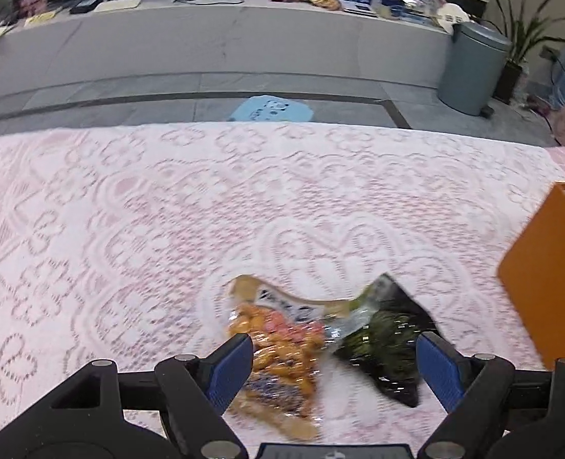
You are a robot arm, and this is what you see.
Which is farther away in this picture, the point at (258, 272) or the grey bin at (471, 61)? the grey bin at (471, 61)
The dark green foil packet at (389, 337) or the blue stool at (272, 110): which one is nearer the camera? the dark green foil packet
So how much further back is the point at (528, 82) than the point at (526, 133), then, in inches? 15.1 inches
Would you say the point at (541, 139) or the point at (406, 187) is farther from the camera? the point at (541, 139)
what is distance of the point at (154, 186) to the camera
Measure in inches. 14.8 inches
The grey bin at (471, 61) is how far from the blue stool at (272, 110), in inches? 39.0 inches
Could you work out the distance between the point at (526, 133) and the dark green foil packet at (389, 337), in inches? 69.7 inches
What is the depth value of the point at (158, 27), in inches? 53.3 inches
